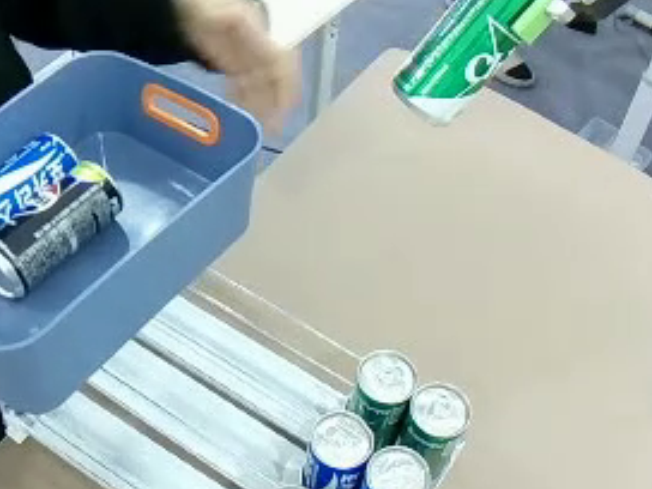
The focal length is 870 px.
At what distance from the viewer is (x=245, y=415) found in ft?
2.728

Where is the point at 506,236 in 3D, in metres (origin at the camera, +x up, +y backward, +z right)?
(0.014, -1.017, 0.216)

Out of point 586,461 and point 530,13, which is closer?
point 530,13

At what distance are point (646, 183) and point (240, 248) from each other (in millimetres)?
550

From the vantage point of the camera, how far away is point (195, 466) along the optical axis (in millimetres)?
796

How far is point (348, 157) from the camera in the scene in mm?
1068

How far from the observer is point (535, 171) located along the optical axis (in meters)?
1.091

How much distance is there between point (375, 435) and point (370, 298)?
0.226 m

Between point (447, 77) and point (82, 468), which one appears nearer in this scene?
point (447, 77)

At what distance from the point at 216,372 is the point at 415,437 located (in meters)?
0.241

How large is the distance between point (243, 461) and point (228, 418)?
1.91 inches

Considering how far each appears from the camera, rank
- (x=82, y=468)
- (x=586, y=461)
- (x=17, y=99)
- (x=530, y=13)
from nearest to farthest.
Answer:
1. (x=530, y=13)
2. (x=17, y=99)
3. (x=82, y=468)
4. (x=586, y=461)

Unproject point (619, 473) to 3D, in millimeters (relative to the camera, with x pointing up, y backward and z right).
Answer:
(-225, -842, 311)

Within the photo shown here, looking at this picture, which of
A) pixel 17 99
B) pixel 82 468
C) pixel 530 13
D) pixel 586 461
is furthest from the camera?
pixel 586 461

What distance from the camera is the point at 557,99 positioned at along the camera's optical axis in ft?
8.428

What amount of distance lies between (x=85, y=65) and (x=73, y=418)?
34.5cm

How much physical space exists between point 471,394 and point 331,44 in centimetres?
83.1

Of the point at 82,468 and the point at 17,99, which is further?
the point at 82,468

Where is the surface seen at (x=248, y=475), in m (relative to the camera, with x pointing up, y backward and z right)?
(-0.217, -0.792, -0.071)

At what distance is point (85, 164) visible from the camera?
66.9cm

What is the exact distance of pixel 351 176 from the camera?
1050 mm

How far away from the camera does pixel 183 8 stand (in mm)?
742

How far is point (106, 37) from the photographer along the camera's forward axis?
0.799 meters
